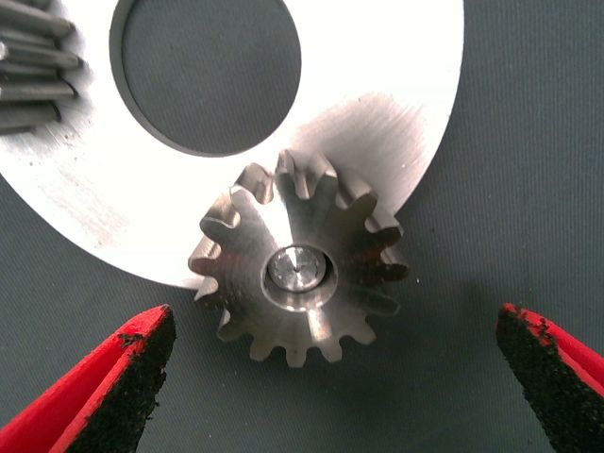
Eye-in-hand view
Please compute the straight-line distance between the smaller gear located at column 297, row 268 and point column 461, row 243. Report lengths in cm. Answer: 6.6
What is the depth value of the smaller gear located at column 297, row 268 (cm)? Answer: 9.0
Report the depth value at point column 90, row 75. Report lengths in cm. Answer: 9.6
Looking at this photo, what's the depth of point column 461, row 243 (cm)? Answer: 12.5
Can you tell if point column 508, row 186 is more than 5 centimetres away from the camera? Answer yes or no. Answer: yes
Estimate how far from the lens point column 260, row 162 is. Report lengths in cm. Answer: 10.6
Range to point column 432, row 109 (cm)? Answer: 10.1
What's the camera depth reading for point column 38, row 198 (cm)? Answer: 10.7
